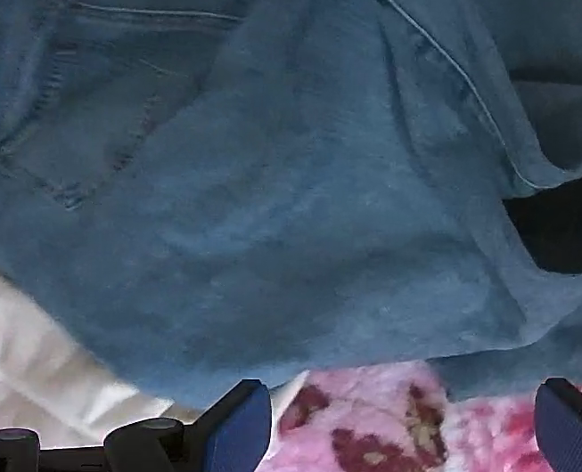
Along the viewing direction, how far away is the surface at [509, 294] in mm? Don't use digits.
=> Three hundred twenty-nine millimetres.
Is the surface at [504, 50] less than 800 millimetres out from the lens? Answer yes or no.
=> Yes.
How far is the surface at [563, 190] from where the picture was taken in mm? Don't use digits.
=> Three hundred five millimetres.
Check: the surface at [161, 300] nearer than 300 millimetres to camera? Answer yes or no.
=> No.
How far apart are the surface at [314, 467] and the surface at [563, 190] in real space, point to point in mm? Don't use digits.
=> Two hundred five millimetres.
